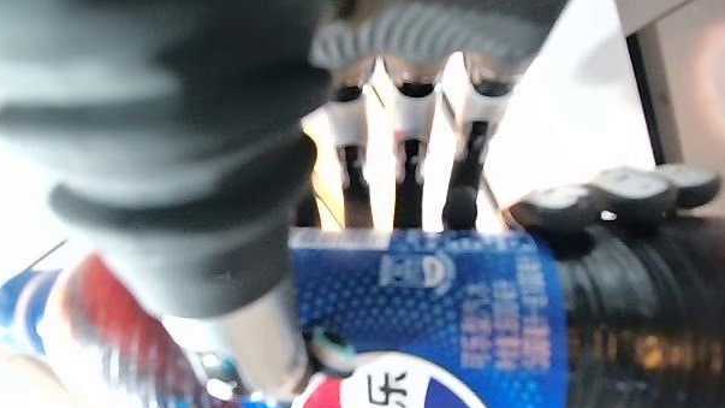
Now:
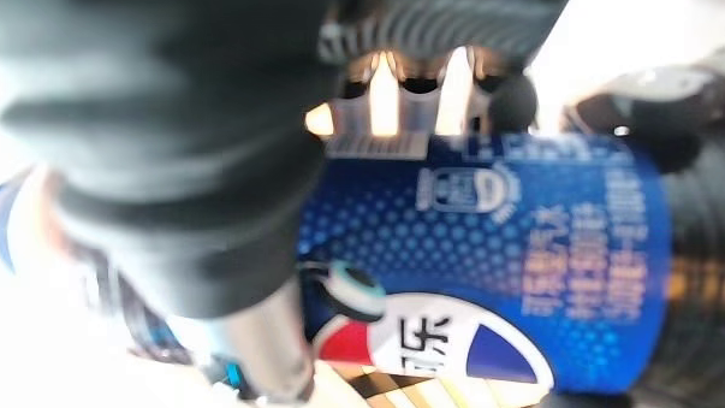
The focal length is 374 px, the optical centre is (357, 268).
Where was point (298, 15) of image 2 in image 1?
on the gripper
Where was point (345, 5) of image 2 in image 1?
on the gripper
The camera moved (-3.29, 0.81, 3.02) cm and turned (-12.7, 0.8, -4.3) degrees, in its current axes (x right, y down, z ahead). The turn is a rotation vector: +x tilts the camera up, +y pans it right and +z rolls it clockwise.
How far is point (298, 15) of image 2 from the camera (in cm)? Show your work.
In image 1: it moves with the camera, so can't triangulate
Depth by eye: about 4.7 cm
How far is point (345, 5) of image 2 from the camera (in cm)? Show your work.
In image 1: it moves with the camera, so can't triangulate
Depth by eye: about 5.3 cm
